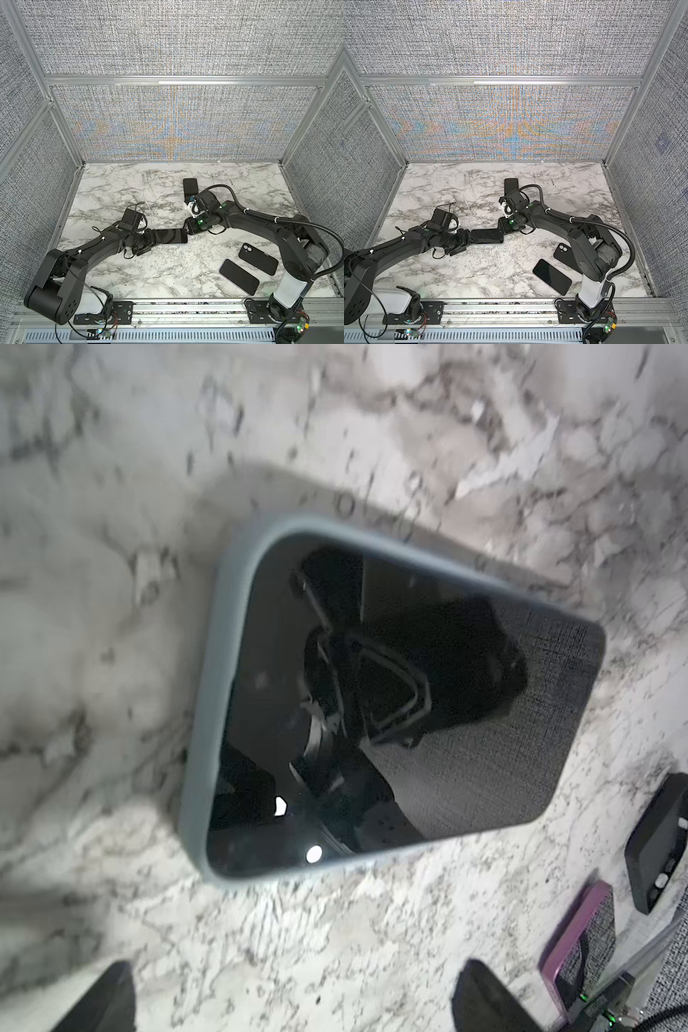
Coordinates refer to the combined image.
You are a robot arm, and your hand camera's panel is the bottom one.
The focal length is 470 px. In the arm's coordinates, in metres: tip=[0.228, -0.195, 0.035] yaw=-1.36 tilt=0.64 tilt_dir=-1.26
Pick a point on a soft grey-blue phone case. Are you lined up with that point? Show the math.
Soft grey-blue phone case: pixel (214, 696)
Spot straight below the gripper: (212, 899)
Error right in the picture: about 0.000 m
Error up in the picture: about 0.052 m
Picture right, in the arm's axes = (cos(yaw), sin(yaw)) = (cos(-1.36), sin(-1.36)) = (0.209, -0.978)
Picture up, in the arm's axes = (-sin(yaw), cos(yaw)) = (0.978, 0.209)
Move = error right * picture right + error up * picture up = 0.000 * (0.209, -0.978) + 0.052 * (0.978, 0.209) = (0.051, 0.011) m
New position = tip + move = (0.228, -0.195) + (0.051, 0.011) = (0.279, -0.184) m
Length of the move = sqrt(0.051^2 + 0.011^2) = 0.052 m
Lined up (within 0.02 m)? 0.052 >= 0.02, so no
